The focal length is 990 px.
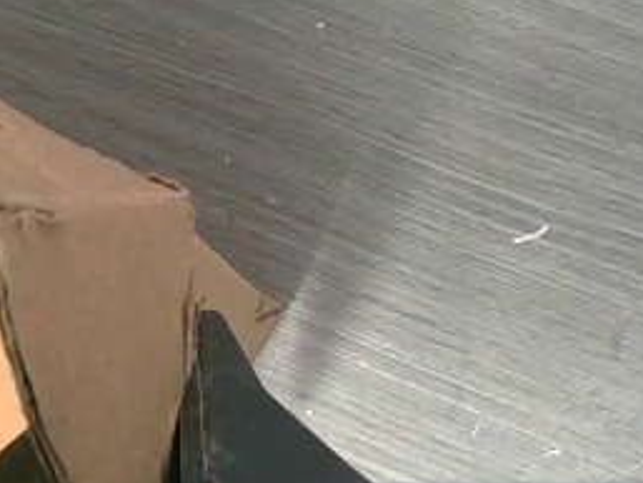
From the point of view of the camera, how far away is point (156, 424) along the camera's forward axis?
9.6 cm

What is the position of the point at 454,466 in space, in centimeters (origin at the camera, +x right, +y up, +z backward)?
(4.4, -7.6, -34.6)

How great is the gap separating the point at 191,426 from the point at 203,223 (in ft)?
0.848

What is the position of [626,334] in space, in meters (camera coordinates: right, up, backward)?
(0.099, -0.030, -0.342)

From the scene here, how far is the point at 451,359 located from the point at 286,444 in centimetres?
26.0

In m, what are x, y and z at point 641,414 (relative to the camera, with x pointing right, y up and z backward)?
(0.103, -0.056, -0.342)

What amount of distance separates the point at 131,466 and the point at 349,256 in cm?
26.3

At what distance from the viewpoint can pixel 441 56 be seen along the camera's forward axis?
1.133 ft

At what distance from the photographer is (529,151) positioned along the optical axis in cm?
34.3

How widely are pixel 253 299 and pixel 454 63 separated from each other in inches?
4.21

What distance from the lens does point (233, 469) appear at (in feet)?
0.276

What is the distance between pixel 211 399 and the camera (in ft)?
0.335

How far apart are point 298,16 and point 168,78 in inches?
2.04

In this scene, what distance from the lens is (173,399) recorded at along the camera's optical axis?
0.103m

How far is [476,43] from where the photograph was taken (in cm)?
34.4

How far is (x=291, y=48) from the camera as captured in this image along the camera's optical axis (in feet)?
1.146

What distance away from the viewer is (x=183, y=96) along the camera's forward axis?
35.3 cm
